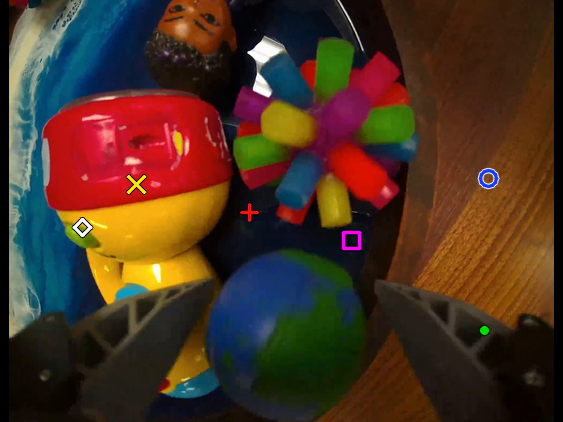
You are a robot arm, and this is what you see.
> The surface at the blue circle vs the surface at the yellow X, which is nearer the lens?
surface at the yellow X
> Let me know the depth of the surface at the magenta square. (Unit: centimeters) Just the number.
14.8
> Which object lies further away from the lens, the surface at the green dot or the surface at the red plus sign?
surface at the red plus sign
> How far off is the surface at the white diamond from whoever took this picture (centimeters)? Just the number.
8.3
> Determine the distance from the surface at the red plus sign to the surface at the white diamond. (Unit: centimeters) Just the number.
8.6
